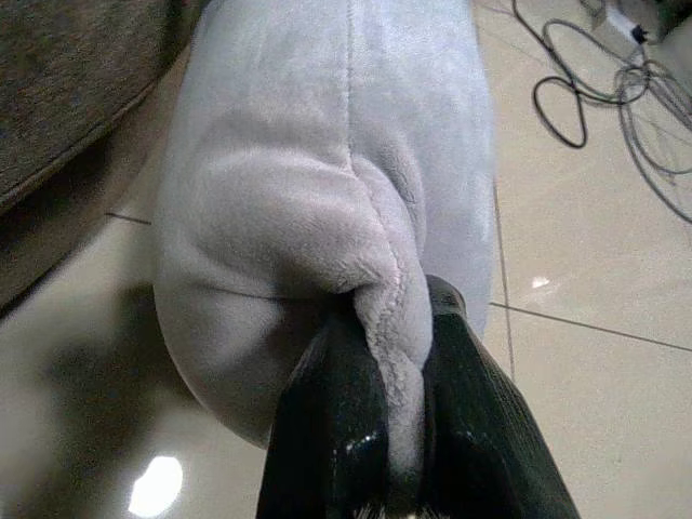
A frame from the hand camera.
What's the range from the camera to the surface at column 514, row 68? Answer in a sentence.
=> The camera is separated from the surface at column 514, row 68 by 81.1 cm.
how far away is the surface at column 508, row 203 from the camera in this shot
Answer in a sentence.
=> In this image, the depth of the surface at column 508, row 203 is roughly 69.2 cm.
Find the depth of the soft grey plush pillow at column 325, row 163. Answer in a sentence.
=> The soft grey plush pillow at column 325, row 163 sits 8.9 cm from the camera.
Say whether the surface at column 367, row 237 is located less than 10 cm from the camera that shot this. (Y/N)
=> Y
